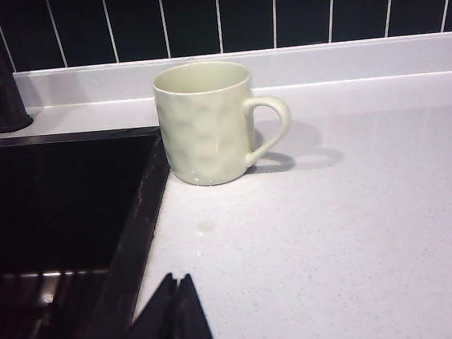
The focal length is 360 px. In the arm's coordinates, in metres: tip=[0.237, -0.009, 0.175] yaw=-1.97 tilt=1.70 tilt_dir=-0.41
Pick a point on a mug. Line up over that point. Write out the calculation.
Mug: at (201, 124)
Going straight down, the gripper lands: below the image
Gap right in the image ~ -0.010 m
Gap up in the image ~ 0.207 m
Image right, in the arm's axes = (cos(yaw), sin(yaw)) = (cos(-1.97), sin(-1.97)) = (-0.389, -0.921)
Image up, in the arm's axes = (-sin(yaw), cos(yaw)) = (0.921, -0.389)
Move = gap right * image right + gap up * image up = -0.010 * (-0.389, -0.921) + 0.207 * (0.921, -0.389) = (0.195, -0.071) m
New position = tip + move = (0.237, -0.009) + (0.195, -0.071) = (0.432, -0.080) m
Distance to move = sqrt(0.195**2 + (-0.071)**2) = 0.208 m
Lined up already (within 0.02 m)? 0.208 >= 0.02, so no
